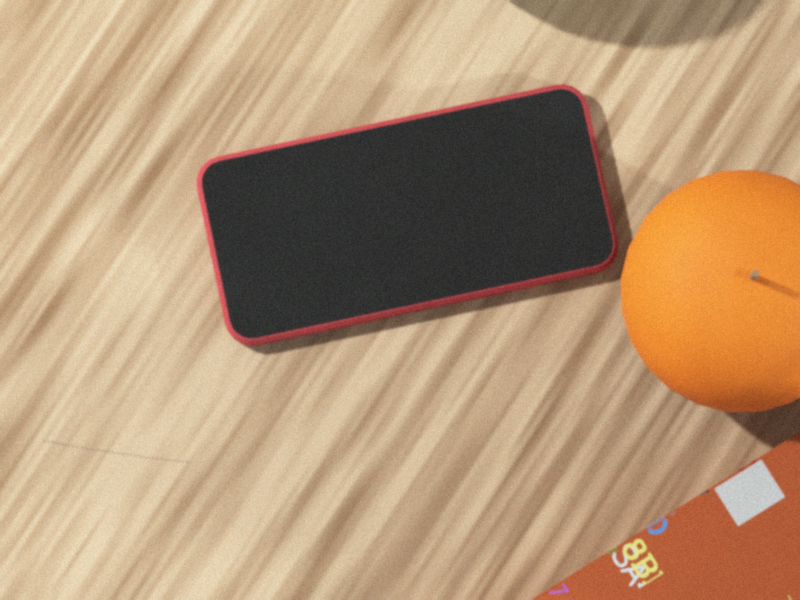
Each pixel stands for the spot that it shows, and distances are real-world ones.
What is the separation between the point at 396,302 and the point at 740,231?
13.4 centimetres

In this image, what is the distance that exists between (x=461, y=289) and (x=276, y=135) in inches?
3.45

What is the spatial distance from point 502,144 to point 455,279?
0.051 meters

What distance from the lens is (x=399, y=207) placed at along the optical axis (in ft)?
3.597

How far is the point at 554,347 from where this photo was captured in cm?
109.8

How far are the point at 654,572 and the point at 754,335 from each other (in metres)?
0.095

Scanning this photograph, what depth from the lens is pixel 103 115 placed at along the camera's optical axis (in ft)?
3.643

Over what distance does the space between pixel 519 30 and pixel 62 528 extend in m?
0.241

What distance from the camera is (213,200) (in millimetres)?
1098

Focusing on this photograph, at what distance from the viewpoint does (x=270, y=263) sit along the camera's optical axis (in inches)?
43.10

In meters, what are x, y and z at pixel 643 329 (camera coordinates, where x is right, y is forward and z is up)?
(0.082, 1.043, -0.010)

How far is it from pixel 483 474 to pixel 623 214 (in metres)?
0.106

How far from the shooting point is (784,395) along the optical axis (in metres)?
1.043

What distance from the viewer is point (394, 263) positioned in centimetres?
109.4

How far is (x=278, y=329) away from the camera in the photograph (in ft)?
3.583

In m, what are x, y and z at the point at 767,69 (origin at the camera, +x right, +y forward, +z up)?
(0.132, 1.109, 0.083)

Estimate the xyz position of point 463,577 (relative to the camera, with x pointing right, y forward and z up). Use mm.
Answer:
(22, 1089, -98)

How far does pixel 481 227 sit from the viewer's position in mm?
1095
